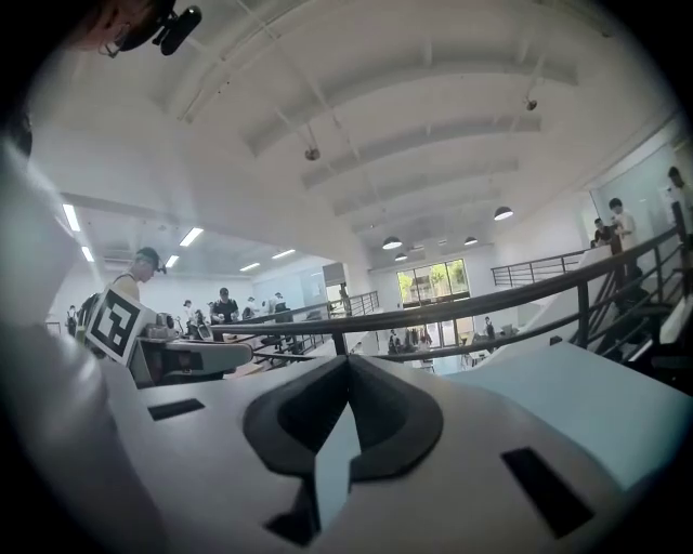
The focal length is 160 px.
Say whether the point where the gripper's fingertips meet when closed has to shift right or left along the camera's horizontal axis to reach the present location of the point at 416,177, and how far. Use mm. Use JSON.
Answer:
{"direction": "right", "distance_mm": 1770}

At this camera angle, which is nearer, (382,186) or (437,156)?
(437,156)

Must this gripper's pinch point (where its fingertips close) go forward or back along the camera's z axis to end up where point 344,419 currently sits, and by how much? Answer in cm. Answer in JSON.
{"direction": "forward", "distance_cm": 30.6}

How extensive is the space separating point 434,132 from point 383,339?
25.276 feet

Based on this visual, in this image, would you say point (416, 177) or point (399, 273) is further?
point (399, 273)

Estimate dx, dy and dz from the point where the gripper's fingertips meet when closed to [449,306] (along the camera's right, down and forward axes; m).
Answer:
(0.466, 0.092, 0.557)

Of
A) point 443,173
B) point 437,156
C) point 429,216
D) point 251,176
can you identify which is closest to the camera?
point 251,176

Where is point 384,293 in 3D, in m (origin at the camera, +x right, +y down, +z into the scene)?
(1.609, 0.838, 7.068)

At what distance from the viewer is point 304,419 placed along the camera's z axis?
0.069m

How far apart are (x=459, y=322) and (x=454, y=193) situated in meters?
5.492

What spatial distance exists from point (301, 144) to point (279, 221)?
1.452m

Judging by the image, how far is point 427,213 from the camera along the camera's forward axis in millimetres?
4934

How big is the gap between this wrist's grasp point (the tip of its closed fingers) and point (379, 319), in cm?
71.1

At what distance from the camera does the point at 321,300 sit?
5647 mm

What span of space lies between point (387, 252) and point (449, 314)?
6453 millimetres

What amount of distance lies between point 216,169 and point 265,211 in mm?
999

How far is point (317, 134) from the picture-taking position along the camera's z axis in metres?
2.213

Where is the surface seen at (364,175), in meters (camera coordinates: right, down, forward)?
(0.374, -2.322, 3.480)

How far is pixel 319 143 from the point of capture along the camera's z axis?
2.419 meters

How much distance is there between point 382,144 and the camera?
2633mm

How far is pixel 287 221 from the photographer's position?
2.927 m

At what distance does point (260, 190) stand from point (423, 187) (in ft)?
12.705

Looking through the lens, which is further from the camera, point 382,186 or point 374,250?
point 374,250

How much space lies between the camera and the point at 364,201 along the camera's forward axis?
14.652 ft

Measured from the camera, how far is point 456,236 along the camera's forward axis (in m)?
5.708

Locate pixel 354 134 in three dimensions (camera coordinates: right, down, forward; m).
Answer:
(0.108, -2.444, 2.334)

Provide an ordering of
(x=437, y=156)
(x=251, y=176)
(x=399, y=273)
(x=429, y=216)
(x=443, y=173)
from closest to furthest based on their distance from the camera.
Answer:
(x=251, y=176), (x=437, y=156), (x=443, y=173), (x=429, y=216), (x=399, y=273)
